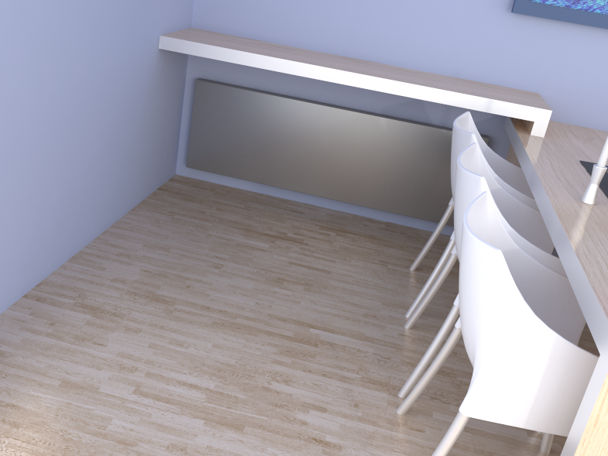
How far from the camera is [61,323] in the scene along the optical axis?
2367 millimetres

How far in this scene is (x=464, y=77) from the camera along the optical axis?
11.5 ft

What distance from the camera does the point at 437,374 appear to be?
2.50 m

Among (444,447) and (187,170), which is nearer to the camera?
(444,447)

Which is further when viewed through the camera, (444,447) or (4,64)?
(4,64)

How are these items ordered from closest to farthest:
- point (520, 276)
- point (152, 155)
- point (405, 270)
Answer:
point (520, 276) < point (405, 270) < point (152, 155)

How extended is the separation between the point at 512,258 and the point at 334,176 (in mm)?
1835

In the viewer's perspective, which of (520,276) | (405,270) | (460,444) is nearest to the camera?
(520,276)

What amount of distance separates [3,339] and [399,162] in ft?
7.14

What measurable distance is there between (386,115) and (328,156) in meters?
0.37

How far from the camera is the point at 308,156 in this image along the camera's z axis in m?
3.71

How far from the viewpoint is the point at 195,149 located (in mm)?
3816

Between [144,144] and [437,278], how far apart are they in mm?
1599

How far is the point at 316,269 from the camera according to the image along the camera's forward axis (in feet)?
10.3

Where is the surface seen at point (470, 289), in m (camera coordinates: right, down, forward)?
(0.40, 0.15, 1.67)

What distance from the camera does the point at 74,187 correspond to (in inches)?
106

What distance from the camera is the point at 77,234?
2830 mm

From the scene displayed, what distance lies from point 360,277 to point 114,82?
137 centimetres

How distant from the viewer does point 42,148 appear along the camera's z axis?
238 cm

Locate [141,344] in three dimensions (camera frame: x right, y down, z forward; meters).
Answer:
(-0.56, 0.40, 2.34)

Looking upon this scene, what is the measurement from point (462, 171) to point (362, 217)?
1.67 metres

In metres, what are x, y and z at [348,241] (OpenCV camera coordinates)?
(0.23, 0.07, 3.49)

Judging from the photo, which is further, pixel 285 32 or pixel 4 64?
pixel 285 32
